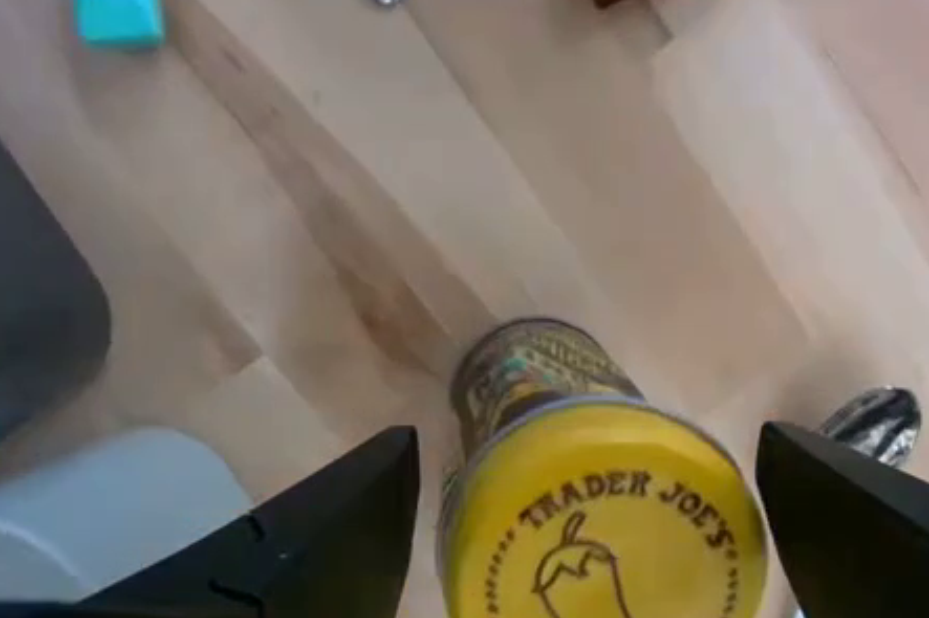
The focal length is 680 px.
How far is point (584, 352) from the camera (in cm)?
17.0
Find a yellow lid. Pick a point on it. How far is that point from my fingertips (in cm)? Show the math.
Where the fingertips would meet: pixel (604, 460), depth ≈ 10.9 cm
Yellow lid: pixel (594, 564), depth ≈ 9.3 cm
Ahead = object depth − fingertip depth = 9.3 − 10.9 = -1.6 cm
Right of the fingertips ≈ -0.3 cm
Down from the fingertips ≈ 1.2 cm
Total distance = √(ahead² + right² + down²) = √((-1.6)² + (-0.3)² + 1.2²) = 2.0 cm
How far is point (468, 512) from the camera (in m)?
0.09
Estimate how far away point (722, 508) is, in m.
0.09
